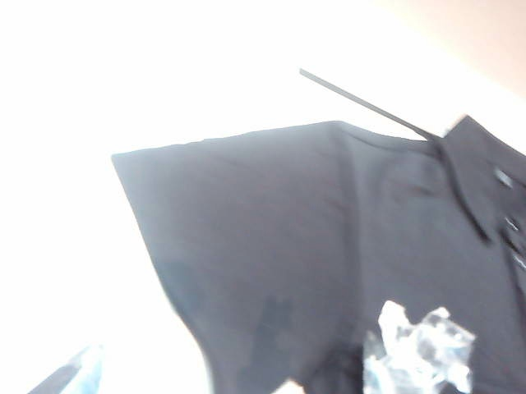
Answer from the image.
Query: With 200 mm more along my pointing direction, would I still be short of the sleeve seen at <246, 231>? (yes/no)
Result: No
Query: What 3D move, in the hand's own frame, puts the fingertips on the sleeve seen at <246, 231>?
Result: Left: 7 mm; down: 55 mm; forward: 134 mm
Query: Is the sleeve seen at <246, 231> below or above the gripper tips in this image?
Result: Above
